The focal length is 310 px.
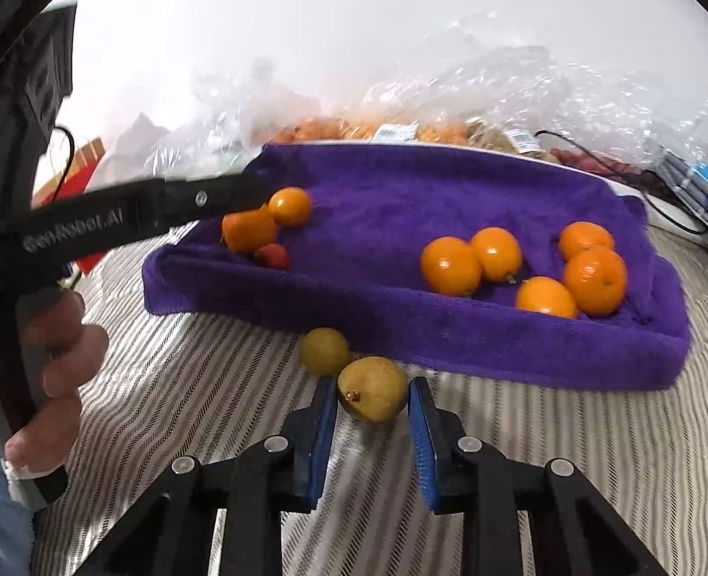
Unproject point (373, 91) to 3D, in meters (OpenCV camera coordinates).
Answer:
(0.024, -0.284, 0.382)

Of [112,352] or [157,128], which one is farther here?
[157,128]

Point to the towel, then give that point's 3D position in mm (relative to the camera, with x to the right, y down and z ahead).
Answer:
(467, 338), at (49, 21, 127)

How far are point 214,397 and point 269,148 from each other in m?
0.228

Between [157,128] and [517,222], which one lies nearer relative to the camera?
[517,222]

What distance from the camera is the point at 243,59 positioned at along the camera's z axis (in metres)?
0.403

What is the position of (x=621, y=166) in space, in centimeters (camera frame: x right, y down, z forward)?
(30.4, -14.8, 23.5)

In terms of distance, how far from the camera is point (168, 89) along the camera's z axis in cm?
46.1

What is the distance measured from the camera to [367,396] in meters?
0.108

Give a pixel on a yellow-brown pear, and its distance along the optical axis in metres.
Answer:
(372, 389), 0.108 metres

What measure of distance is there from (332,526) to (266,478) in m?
0.056

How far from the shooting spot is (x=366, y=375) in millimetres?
112

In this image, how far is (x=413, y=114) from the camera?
0.359 meters

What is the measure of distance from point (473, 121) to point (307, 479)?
1.352ft

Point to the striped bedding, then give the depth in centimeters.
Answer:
(537, 426), 11.2 centimeters

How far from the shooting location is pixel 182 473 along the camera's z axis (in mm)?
61

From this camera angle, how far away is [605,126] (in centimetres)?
25.6

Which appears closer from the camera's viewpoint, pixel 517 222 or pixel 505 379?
pixel 505 379

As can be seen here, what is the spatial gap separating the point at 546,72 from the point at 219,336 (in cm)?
48.0

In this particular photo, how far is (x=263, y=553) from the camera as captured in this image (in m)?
0.041
